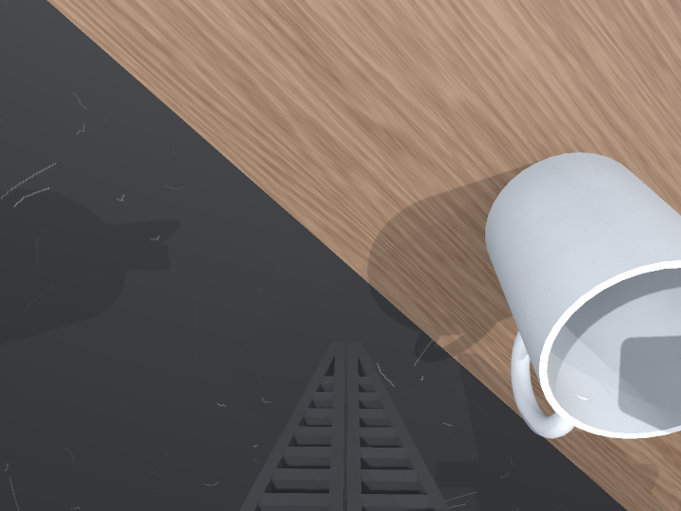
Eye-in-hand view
**Please report the distance between the lens and the mug near (567, 259). (in cm) Round it.**
22 centimetres

**Can you tell how far the surface at (89, 302) is from the camera? (in cm) Round it.**
35 centimetres

**From where the camera stands, is the surface at (672, 466) or the surface at (584, 262) closer?**
the surface at (584, 262)

**At what distance from the camera does the surface at (489, 43) appear? (in cm) Round it.**
26 centimetres

**How far is the surface at (581, 477) from where the picture was taken? (in cm) Round it.**
41 centimetres

**Checking: how far is the mug near (567, 259) from the surface at (489, 43)? (in cm) Round it.**
11 centimetres

